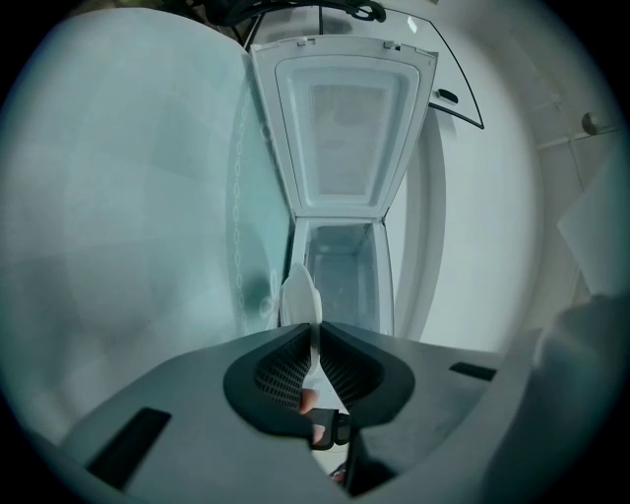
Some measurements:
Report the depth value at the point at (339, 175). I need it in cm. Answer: Approximately 28.4 cm.
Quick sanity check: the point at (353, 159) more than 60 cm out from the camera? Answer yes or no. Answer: No.
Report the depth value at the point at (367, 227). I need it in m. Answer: The depth is 0.406 m.
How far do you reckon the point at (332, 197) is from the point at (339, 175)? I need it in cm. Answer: Approximately 5.9 cm.
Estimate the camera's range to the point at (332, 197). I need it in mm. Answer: Depth: 334 mm.
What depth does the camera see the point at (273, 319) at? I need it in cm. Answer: Maybe 28.8 cm.
